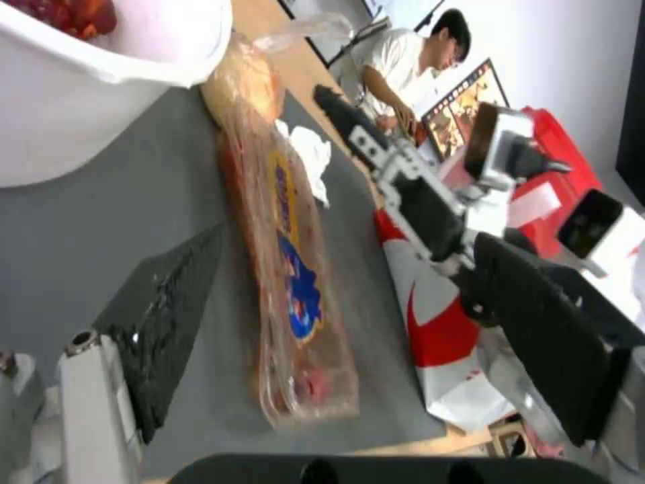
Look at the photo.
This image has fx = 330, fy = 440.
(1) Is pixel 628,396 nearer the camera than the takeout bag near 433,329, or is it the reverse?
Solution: pixel 628,396
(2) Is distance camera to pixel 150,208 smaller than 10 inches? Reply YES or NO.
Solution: YES
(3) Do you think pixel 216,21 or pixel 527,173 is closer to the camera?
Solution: pixel 216,21
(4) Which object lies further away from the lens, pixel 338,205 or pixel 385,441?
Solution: pixel 338,205
